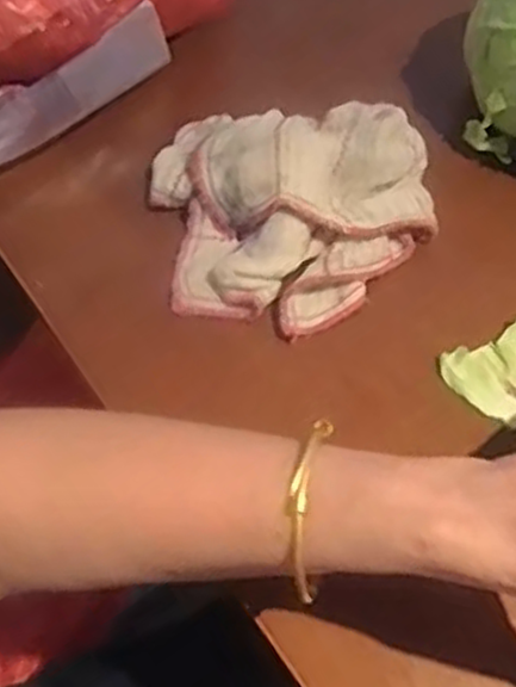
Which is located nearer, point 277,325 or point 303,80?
point 277,325

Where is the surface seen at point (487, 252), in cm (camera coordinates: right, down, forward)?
(12.5, -5.0, 46.2)

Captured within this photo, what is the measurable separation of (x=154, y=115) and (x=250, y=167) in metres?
0.13

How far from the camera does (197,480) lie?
0.32m

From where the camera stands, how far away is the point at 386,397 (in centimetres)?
43.2

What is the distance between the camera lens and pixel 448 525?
0.930ft

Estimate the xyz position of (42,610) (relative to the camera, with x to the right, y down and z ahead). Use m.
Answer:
(-0.146, 0.182, 0.626)

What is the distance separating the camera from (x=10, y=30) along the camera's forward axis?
460mm

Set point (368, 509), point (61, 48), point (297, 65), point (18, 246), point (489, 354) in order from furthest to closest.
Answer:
point (297, 65), point (18, 246), point (61, 48), point (489, 354), point (368, 509)

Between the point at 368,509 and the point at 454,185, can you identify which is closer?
the point at 368,509

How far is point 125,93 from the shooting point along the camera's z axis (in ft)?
1.75

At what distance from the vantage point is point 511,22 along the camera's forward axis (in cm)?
43.4

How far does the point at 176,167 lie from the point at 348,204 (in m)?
0.10

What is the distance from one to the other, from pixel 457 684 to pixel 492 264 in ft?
0.69

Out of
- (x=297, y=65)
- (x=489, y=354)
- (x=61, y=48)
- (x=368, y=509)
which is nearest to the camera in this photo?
(x=368, y=509)

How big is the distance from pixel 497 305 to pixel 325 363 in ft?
0.31

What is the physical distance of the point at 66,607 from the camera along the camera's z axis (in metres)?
0.63

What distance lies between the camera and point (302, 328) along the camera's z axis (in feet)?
1.47

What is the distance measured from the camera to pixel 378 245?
0.46 meters

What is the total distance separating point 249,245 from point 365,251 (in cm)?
6.2

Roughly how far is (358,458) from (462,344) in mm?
150

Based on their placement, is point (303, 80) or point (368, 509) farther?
point (303, 80)

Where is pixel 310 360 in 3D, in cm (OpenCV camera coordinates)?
(2.7, 0.9, 44.3)
